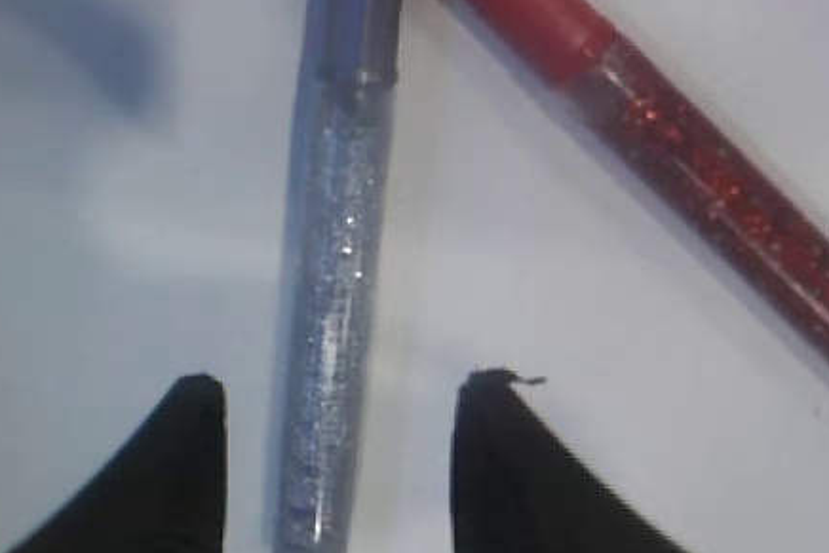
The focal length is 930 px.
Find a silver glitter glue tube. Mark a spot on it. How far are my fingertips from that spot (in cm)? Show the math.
Where the fingertips would meet: pixel (339, 438), depth ≈ 12.0 cm
Silver glitter glue tube: pixel (339, 246), depth ≈ 16.1 cm
Forward = object depth − fingertip depth = 16.1 − 12.0 = 4.1 cm
Right of the fingertips ≈ 0.1 cm
Down from the fingertips ≈ -2.2 cm
Total distance = √(forward² + right² + down²) = √(4.1² + 0.1² + (-2.2)²) = 4.7 cm
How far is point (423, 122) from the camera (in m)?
0.163
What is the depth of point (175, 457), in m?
0.095
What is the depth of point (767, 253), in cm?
15.5
